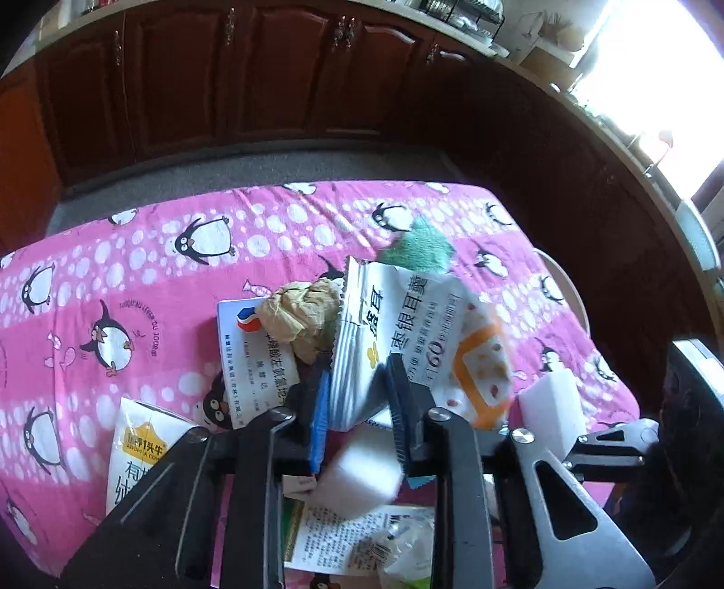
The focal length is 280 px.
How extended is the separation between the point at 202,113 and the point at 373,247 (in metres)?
1.018

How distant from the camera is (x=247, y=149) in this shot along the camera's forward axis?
102.0 centimetres

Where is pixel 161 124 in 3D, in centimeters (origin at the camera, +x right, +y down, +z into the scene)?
(-74.1, -64.6, 70.1)

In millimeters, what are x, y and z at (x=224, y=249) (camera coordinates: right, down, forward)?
(-109, -39, 208)

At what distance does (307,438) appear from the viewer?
0.072m

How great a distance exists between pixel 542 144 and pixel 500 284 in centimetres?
113.1

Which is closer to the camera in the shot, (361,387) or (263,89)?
(361,387)

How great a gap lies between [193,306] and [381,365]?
14.4 centimetres

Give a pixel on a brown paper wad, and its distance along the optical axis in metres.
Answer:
(303,317), 0.156 metres

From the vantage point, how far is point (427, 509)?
0.129 metres

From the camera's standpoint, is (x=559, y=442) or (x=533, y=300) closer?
(x=559, y=442)

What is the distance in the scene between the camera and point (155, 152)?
2.576 ft

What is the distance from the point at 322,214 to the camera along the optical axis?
259 millimetres

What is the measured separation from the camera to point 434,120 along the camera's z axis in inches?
49.58

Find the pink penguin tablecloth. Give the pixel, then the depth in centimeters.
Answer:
(136, 281), 16.9 centimeters

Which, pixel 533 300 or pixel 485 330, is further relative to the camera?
pixel 533 300

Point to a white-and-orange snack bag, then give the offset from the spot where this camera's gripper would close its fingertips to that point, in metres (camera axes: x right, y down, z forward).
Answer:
(407, 326), offset (0.023, -0.021, -0.003)

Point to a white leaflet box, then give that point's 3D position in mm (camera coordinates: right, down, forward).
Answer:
[254,363], at (-62, 40, 156)

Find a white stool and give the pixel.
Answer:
(566, 290)

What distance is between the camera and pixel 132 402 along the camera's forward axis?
4.16 inches

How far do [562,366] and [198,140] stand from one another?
4.208ft

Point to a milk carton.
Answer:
(140, 458)

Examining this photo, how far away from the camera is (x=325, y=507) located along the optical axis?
4.57 inches
